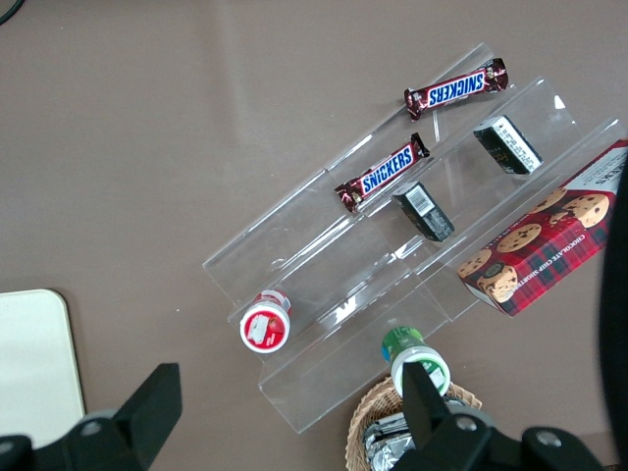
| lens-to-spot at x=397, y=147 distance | 57.1 centimetres. |
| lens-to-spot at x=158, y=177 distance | 57.6 centimetres. |
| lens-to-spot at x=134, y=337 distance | 60.2 centimetres. |
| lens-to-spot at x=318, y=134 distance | 57.8 centimetres. |
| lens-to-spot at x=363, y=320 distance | 50.1 centimetres. |
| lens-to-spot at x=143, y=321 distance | 59.9 centimetres. |
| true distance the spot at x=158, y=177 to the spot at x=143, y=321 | 22.2 centimetres. |
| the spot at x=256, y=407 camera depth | 61.6 centimetres. |
